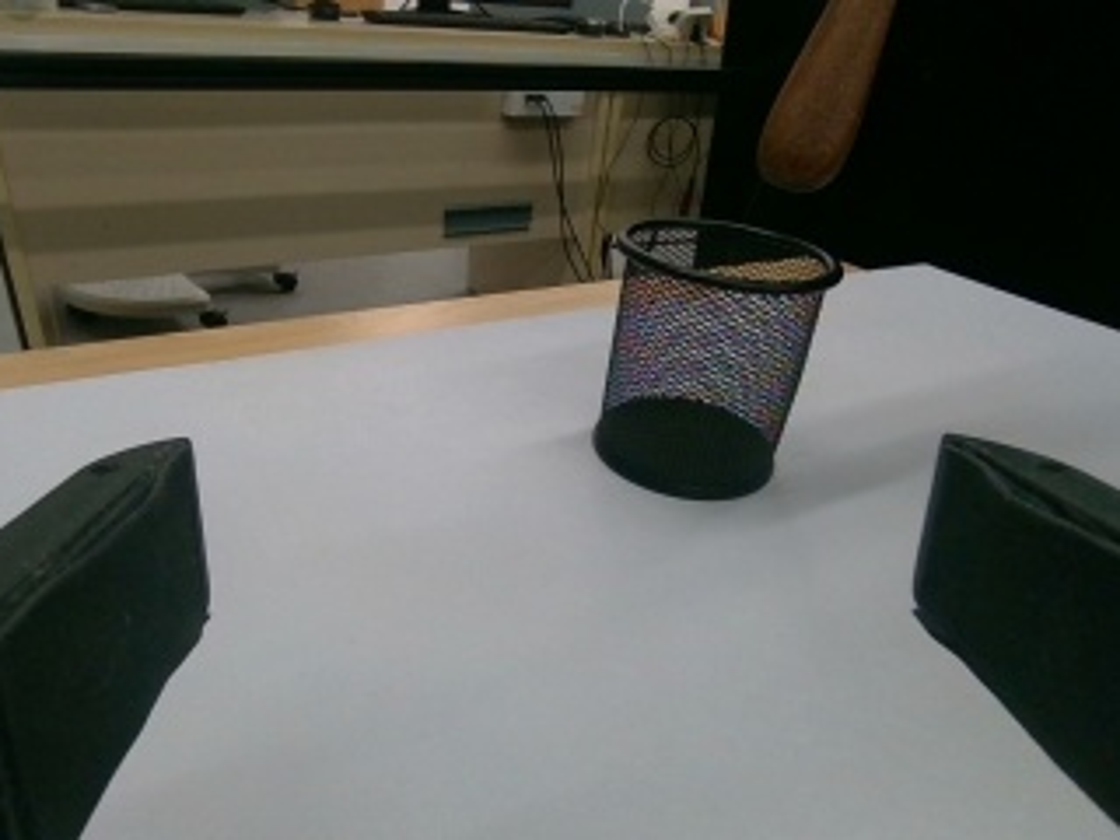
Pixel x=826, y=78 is 16.5cm above the table.
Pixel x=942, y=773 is 0.0cm above the table.
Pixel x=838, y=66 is 16.8cm above the table.
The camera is 18.0cm above the table.
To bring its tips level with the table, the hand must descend 11.9cm.
